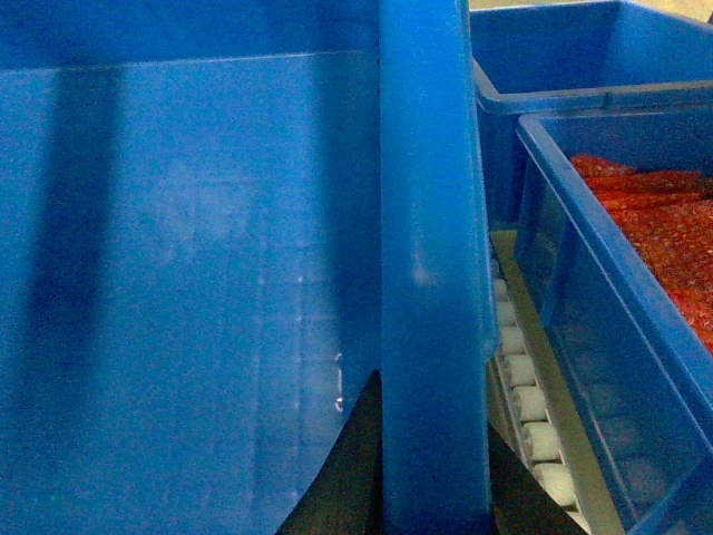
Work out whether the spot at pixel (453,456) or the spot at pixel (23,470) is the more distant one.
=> the spot at pixel (23,470)
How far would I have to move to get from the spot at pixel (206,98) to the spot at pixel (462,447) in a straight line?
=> 27 cm
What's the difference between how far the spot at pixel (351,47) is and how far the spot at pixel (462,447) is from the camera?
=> 20 cm
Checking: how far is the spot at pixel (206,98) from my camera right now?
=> 27 cm
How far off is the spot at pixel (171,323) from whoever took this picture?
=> 23 cm
